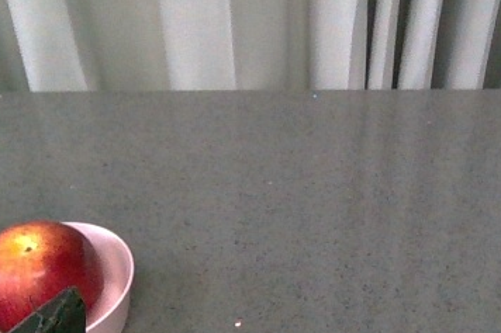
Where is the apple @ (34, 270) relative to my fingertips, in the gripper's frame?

left by 15.4cm / down by 15.2cm / forward by 19.3cm

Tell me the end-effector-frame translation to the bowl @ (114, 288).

left by 12.0cm / down by 19.8cm / forward by 23.0cm

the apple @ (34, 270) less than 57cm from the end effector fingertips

yes

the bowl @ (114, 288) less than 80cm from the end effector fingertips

yes

